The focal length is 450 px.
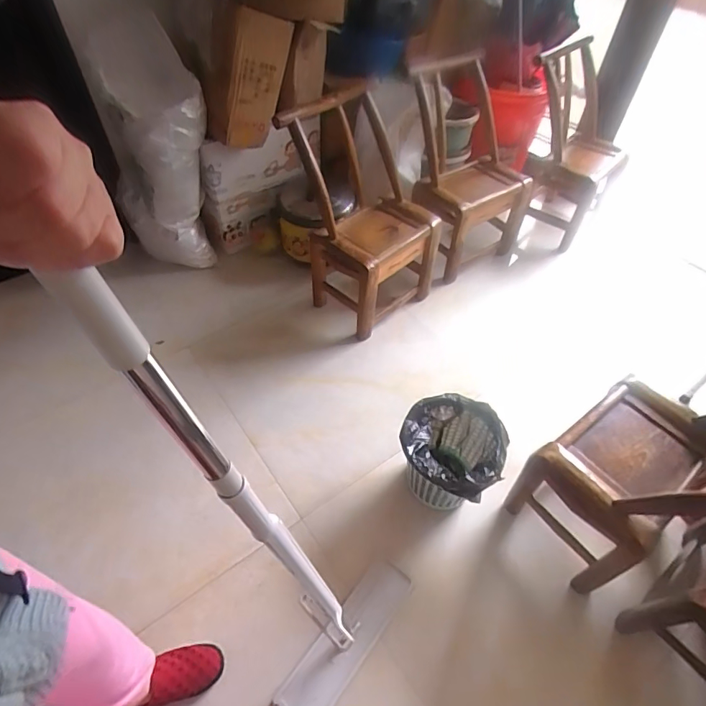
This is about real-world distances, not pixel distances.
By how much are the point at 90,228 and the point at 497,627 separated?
1.193 m

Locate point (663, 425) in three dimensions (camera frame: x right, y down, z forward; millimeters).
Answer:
(712, 166, 1032)

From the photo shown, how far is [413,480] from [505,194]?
3.491 feet

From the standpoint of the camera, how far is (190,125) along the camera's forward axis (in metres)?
1.472

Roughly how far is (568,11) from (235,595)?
2.022m

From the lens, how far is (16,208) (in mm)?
201

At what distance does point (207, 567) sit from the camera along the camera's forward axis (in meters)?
1.136

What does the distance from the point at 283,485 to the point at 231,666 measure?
43.6cm

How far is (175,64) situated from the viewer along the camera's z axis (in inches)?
61.09

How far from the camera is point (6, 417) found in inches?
55.26

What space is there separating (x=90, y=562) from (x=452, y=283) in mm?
1458

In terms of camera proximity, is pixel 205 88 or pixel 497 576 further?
pixel 205 88

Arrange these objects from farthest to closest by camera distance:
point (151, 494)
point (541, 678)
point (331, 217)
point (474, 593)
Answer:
1. point (331, 217)
2. point (151, 494)
3. point (474, 593)
4. point (541, 678)

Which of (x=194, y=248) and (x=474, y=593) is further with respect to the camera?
(x=194, y=248)

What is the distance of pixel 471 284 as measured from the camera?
5.741ft

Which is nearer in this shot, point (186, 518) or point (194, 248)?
point (186, 518)

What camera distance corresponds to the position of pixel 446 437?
49.99 inches

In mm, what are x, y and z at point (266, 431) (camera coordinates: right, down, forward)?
(-264, 238, 1369)

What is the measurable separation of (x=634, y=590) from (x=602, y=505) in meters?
0.389

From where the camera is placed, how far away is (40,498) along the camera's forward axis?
1.305 m

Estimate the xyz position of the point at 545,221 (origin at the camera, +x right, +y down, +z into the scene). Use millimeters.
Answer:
(831, -570, 1942)

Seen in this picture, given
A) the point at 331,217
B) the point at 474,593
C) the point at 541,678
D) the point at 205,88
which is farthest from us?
the point at 205,88

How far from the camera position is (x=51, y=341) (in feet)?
4.756
